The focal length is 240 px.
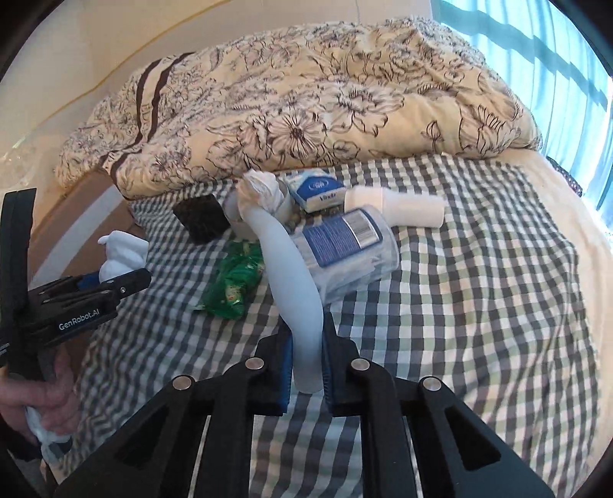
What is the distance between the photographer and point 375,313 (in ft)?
0.581

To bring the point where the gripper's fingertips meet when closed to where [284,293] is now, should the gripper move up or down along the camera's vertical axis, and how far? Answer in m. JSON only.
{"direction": "up", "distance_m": 0.019}

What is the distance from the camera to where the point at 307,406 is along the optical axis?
0.139m

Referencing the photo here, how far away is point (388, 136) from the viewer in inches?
10.94

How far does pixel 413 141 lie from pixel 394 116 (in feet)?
0.144

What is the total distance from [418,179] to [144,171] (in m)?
0.498

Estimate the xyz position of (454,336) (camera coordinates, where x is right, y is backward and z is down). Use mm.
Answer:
(114, -148, 61)

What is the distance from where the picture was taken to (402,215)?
0.210 meters

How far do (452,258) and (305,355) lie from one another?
0.167 m

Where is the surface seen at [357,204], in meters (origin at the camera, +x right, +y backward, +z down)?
(0.048, -0.215, -0.049)

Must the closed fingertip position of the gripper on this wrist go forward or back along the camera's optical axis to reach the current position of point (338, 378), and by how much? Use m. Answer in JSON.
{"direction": "back", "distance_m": 0.055}

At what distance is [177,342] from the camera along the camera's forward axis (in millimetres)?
196

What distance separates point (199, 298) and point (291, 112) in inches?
11.49

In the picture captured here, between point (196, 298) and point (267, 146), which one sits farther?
point (267, 146)

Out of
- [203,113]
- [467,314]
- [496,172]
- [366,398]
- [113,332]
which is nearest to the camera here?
[366,398]

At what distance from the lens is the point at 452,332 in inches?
5.94

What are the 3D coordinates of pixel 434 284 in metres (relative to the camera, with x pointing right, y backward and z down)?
(0.110, -0.182, 0.024)

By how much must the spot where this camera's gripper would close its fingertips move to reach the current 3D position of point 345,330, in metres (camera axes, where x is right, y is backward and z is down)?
(0.029, -0.045, 0.020)

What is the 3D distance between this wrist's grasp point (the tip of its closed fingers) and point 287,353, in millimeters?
41

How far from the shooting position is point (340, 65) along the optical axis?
367mm

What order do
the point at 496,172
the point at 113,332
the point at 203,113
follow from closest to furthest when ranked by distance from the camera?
the point at 113,332 → the point at 496,172 → the point at 203,113

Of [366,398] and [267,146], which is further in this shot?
[267,146]

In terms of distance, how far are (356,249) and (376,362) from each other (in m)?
0.083

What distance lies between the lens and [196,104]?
1.665 ft

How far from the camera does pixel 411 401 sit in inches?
2.41

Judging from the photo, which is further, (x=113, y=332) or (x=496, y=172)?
(x=496, y=172)

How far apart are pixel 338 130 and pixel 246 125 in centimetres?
14.8
